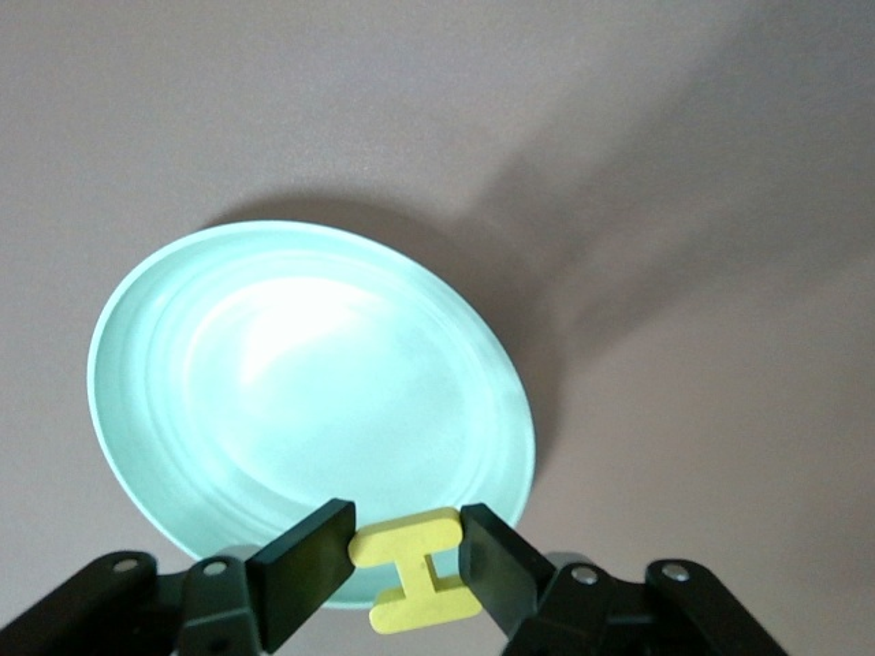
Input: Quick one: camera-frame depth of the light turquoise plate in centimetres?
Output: Around 24.9 cm
